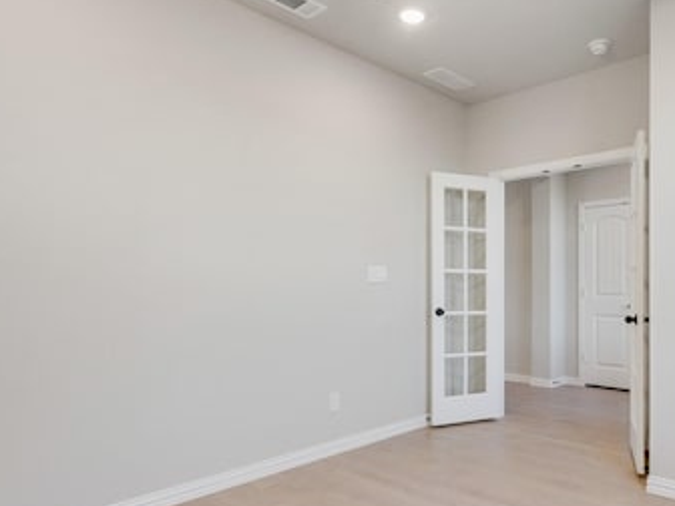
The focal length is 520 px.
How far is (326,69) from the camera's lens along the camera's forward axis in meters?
3.80

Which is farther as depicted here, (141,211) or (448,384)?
(448,384)

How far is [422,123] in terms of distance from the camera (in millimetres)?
4374

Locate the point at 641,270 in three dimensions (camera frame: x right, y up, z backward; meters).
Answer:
(1.83, -0.10, -2.80)

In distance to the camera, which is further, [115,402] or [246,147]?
[246,147]

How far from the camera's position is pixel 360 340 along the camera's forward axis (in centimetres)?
383

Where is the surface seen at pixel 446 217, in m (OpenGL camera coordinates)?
(0.96, 0.30, -4.35)

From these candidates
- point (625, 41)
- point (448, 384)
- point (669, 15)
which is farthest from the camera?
point (448, 384)

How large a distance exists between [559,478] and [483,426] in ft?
4.15

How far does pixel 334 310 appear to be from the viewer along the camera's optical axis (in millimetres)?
3717

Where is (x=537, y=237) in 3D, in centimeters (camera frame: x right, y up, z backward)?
(244, 19, -595)

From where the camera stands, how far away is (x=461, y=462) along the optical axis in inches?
126

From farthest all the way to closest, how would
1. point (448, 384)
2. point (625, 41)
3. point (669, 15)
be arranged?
point (448, 384), point (625, 41), point (669, 15)

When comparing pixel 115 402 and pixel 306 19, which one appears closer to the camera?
pixel 115 402

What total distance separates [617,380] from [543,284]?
1386mm

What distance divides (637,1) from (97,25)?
287 centimetres

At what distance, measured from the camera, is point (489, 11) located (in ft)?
10.2

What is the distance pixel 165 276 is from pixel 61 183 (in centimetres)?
63

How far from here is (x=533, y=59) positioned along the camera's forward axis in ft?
12.1

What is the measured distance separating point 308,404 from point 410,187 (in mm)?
1876

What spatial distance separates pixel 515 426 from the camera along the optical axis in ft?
12.9

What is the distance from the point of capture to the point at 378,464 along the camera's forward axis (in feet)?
10.8

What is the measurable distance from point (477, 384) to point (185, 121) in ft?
9.58
